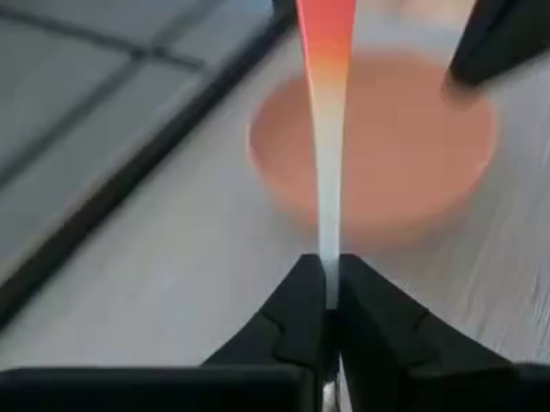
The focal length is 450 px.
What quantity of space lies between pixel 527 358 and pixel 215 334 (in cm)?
17.9

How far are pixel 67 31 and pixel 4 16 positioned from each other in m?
0.55

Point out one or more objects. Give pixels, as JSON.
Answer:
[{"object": "utensil", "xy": [326, 112]}]

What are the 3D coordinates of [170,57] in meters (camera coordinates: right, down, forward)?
(-0.467, -0.664, 2.025)

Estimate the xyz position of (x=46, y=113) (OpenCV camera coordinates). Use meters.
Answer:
(-0.962, -0.391, 1.920)

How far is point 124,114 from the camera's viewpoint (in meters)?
1.82

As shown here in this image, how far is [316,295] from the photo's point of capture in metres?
0.08

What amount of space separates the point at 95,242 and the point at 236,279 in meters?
0.12

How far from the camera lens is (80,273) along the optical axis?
0.33m

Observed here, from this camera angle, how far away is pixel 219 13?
2.21m

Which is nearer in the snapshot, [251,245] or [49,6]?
[251,245]

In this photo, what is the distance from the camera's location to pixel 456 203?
0.755ft

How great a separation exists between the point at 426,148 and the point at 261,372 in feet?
0.95

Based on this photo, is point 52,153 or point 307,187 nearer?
point 307,187

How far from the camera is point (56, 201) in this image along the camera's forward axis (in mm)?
1583

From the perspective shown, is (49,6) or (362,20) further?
(49,6)

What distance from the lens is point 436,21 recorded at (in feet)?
1.47

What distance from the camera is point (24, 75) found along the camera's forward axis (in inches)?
84.37
